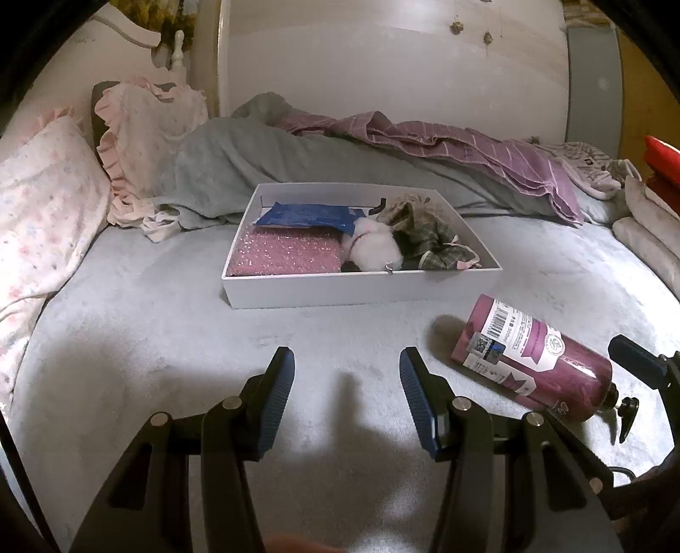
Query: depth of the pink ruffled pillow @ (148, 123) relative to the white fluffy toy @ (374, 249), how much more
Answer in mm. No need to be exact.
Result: 245
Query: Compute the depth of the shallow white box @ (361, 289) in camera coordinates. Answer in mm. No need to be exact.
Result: 221
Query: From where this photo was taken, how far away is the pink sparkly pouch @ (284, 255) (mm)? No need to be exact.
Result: 224
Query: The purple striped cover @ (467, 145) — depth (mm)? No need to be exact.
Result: 357
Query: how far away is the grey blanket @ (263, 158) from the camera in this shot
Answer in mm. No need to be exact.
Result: 340
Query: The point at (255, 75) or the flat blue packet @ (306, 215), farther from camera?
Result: point at (255, 75)
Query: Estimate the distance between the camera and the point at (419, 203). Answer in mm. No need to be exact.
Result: 250
